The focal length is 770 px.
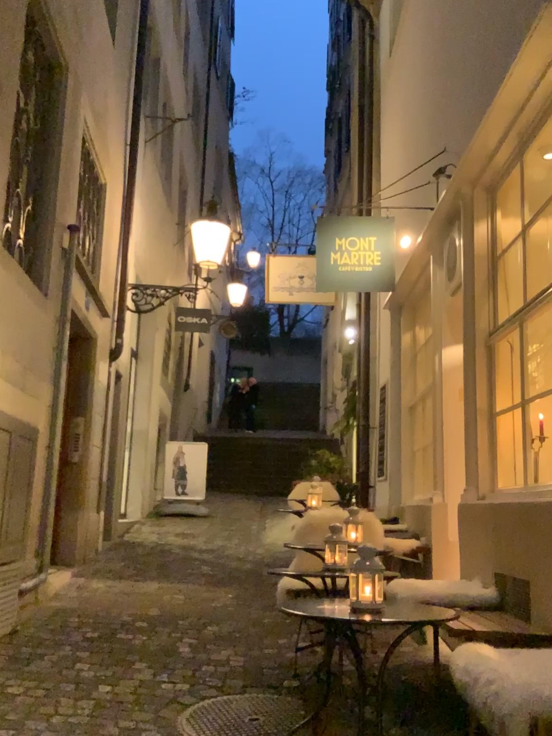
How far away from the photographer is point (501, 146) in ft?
13.8

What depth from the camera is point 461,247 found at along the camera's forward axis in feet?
16.2

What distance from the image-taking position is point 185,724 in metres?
3.48

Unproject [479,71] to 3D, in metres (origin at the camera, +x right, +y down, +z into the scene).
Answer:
(1.14, -1.66, 4.26)

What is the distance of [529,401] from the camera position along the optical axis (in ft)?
12.8

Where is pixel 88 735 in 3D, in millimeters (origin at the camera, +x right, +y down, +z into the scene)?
(-790, 1550, 3276)

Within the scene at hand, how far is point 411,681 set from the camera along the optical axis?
400 cm

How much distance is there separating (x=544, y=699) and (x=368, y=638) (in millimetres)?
2100

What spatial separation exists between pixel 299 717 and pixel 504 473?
1643mm

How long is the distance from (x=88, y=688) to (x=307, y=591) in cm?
131

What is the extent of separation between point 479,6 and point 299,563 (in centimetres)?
332

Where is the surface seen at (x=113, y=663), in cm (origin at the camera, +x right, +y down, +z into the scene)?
(-89, 162, 424)

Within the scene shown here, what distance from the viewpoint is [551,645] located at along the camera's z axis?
2.90m

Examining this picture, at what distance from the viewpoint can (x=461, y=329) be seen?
488 cm

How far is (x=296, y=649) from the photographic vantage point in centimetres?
463

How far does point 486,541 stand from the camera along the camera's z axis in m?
3.96
